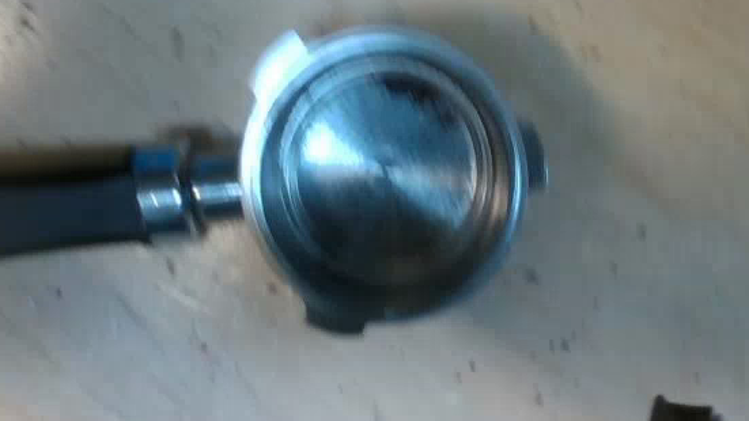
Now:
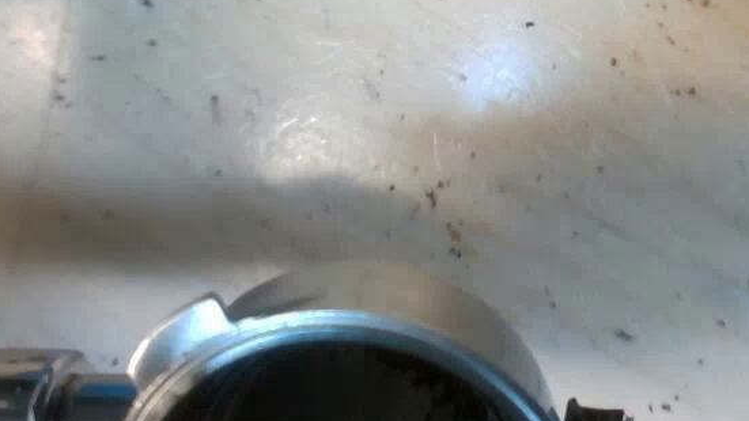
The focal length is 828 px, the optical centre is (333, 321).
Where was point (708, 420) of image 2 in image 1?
[596, 356]
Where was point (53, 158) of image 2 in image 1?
[11, 94]
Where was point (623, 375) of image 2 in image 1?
[527, 315]
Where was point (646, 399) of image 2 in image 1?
[545, 337]
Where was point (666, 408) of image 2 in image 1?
[562, 345]
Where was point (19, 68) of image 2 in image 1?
out of view
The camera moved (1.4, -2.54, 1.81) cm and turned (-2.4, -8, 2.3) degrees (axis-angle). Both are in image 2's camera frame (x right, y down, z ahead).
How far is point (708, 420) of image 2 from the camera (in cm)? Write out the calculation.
Match in image 1: (596, 356)
Lens distortion: small
Without the rotation = (596, 356) rotated by (2.4, 8, -2.3) degrees = (730, 309)
Shift in y = 309 - 420 = -111 px
Pixels from centre = 309 - 321 = -12 px
Depth = (focal length × move down - pixels from centre × move ahead) / shift = (828 × (-2.54) - (-12) × 1.81) / (-111) = (-2103.12 - (-21.72)) / (-111) = -2081.4 / (-111) = 18.8 cm
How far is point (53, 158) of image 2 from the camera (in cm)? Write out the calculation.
Match in image 1: (11, 94)
Lens distortion: small
Without the rotation = (11, 94) rotated by (2.4, 8, -2.3) degrees = (126, 78)
Shift in y = 78 - 158 = -80 px
Pixels from centre = 78 - 321 = -243 px
Depth = (focal length × move down - pixels from centre × move ahead) / shift = (828 × (-2.54) - (-243) × 1.81) / (-80) = (-2103.12 - (-439.83)) / (-80) = -1663.29 / (-80) = 20.8 cm
